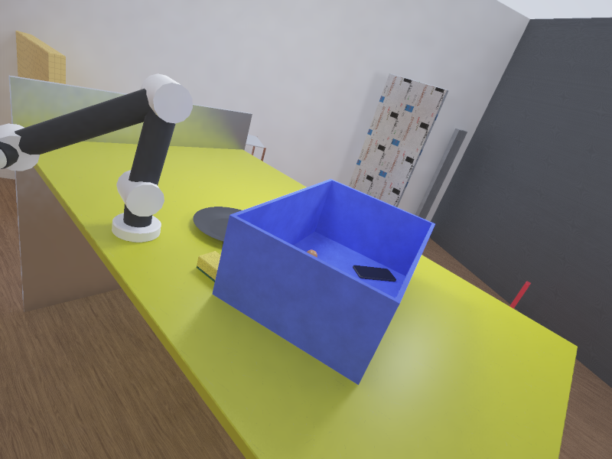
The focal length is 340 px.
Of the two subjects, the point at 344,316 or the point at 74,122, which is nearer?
the point at 344,316

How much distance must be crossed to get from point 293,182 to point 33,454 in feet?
4.918

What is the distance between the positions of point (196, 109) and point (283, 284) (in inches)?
54.59

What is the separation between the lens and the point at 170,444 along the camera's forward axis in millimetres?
1331

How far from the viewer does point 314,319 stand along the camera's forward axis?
0.728 meters

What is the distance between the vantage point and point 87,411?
1.349 metres

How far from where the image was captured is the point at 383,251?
124.5cm

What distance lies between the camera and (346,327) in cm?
69.7

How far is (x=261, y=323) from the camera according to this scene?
2.619 feet

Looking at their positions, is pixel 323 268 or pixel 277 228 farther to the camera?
pixel 277 228

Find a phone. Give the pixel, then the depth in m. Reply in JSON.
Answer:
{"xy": [374, 273], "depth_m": 1.164}

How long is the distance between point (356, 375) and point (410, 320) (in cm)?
34.4

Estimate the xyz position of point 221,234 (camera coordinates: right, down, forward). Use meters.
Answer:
(-0.274, 0.016, 1.111)

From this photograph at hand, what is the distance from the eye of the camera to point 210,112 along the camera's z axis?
185.6 cm

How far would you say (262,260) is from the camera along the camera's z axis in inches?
29.46

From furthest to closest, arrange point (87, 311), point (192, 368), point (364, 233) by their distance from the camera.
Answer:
point (87, 311)
point (364, 233)
point (192, 368)

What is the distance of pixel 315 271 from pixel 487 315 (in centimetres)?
77.9

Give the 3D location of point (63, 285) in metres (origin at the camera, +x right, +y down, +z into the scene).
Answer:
(-1.231, 0.285, 1.737)
